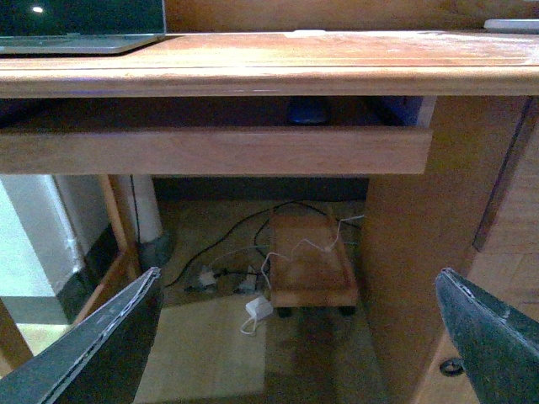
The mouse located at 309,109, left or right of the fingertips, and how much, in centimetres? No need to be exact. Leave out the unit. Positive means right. 3
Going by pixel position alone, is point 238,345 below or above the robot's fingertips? below
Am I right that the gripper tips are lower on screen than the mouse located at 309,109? yes
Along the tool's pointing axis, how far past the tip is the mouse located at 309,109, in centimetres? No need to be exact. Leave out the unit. 29
